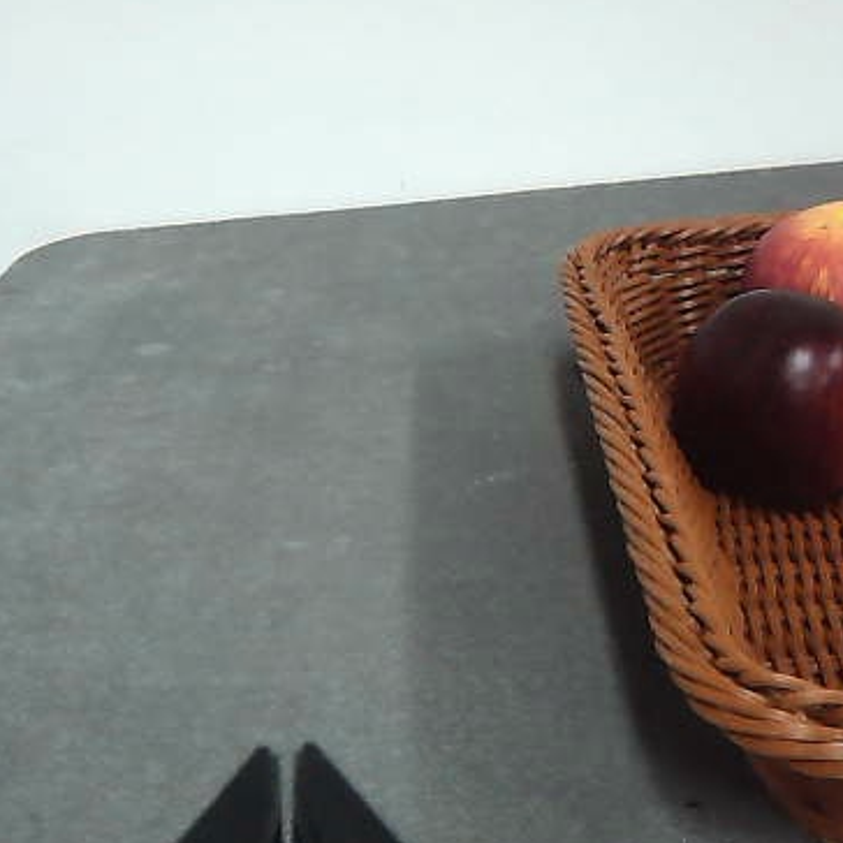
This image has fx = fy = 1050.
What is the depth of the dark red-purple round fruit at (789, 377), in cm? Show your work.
True size ~ 6.4 cm
Endpoints: (759, 501), (810, 297)
Size in the image = sqrt((810 - 759)**2 + (501 - 297)**2) = 210 px
Depth = focal length * true size / size in the image = 1050 * 6.4 / 210 = 32.0 cm
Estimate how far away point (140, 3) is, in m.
0.660
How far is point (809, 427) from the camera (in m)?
0.314
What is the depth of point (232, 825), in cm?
10.1
